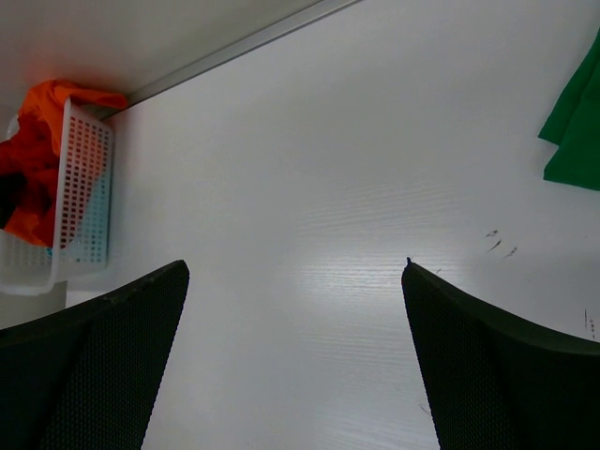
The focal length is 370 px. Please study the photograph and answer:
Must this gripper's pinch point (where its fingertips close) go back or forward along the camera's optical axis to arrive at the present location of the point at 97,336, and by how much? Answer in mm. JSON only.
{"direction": "back", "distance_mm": 62}

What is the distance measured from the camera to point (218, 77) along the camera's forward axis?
1.825 ft

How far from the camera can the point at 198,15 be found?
49.5cm

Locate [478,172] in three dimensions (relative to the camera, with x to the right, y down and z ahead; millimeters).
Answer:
(158, -46, 340)

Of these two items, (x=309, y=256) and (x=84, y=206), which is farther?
(x=84, y=206)

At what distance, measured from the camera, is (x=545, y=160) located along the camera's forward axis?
0.311 metres

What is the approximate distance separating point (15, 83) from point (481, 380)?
85.9cm

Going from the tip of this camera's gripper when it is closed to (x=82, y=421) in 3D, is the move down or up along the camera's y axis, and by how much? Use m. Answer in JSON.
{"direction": "down", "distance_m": 0.025}

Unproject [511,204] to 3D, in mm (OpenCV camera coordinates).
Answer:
(180, -15, 323)

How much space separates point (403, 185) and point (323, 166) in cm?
10.1

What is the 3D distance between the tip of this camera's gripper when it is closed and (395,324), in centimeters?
25.3

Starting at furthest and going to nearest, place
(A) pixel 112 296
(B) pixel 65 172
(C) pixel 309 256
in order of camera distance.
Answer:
(B) pixel 65 172 → (C) pixel 309 256 → (A) pixel 112 296

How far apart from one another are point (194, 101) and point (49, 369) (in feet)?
1.877

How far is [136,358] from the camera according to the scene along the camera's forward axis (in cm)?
10.6

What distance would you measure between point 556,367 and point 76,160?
0.716 m

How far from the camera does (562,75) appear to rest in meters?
0.311

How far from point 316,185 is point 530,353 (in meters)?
0.382

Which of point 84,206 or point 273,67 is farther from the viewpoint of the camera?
point 84,206

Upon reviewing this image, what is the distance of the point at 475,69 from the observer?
0.351 metres

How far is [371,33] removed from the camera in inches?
16.46

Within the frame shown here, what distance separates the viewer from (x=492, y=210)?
33.1 centimetres

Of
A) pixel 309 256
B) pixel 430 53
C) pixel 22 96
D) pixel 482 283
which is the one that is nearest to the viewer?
pixel 482 283

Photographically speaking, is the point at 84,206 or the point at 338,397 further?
the point at 84,206

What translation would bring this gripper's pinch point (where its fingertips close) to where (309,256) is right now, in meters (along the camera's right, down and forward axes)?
(0.008, 0.021, 0.284)

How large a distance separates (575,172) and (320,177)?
248 mm

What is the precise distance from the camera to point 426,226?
363 millimetres

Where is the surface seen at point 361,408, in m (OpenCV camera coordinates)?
(0.055, 0.193, 0.379)
